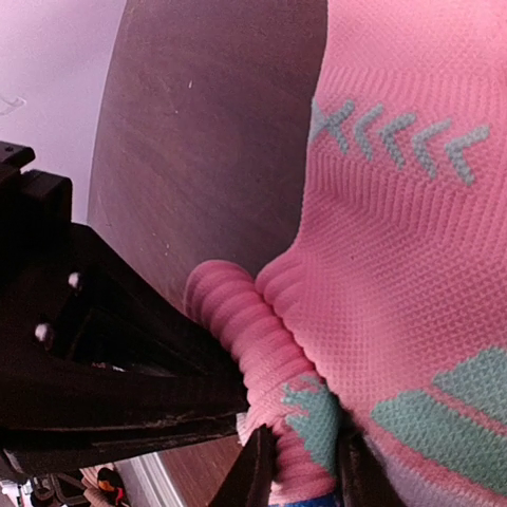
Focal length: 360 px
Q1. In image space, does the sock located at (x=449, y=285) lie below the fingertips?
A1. no

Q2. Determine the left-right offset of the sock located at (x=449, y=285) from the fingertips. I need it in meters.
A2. right by 0.027

